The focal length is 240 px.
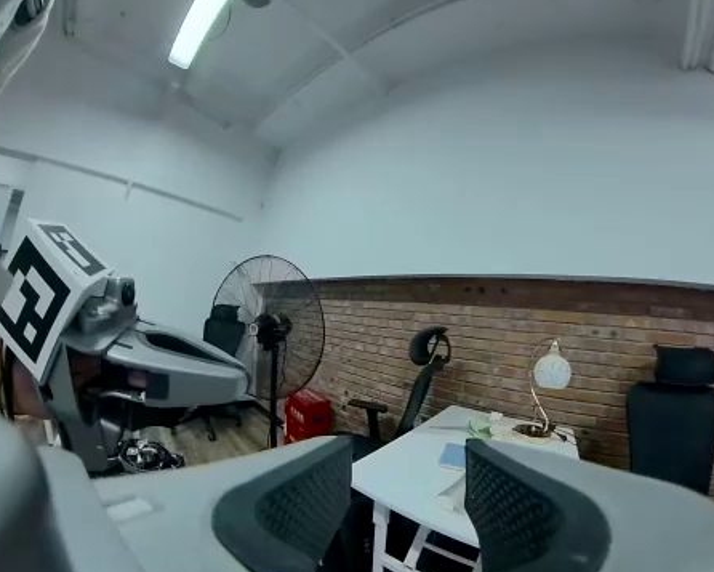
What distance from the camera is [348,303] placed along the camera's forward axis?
177.4cm

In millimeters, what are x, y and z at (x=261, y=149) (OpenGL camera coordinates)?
(-1183, 1636, -2804)

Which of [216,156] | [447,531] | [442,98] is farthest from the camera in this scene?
[216,156]

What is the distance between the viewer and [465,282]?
1.203 m

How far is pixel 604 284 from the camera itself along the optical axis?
725 millimetres

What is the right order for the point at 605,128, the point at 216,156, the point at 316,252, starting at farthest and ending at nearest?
the point at 216,156 > the point at 316,252 > the point at 605,128

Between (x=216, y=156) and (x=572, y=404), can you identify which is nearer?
(x=572, y=404)

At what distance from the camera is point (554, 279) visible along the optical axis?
0.840 metres

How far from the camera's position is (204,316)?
95.49 inches

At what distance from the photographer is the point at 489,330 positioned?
41.76 inches

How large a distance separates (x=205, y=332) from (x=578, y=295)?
293.5cm

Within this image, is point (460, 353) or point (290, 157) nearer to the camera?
point (460, 353)

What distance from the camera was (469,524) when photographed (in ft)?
0.989

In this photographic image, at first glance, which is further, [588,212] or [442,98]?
[442,98]

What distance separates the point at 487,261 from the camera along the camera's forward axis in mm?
1013

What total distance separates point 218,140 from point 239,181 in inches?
20.78

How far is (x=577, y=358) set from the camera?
74.7cm

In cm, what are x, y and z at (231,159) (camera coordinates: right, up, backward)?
(-143.6, 141.9, -257.8)

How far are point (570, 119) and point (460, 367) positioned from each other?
1440 mm

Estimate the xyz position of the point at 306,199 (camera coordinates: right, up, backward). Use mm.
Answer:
(-467, 781, -2216)

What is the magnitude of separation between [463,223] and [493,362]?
2.363 ft

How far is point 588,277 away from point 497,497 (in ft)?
3.625

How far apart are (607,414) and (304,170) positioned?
289.7 centimetres
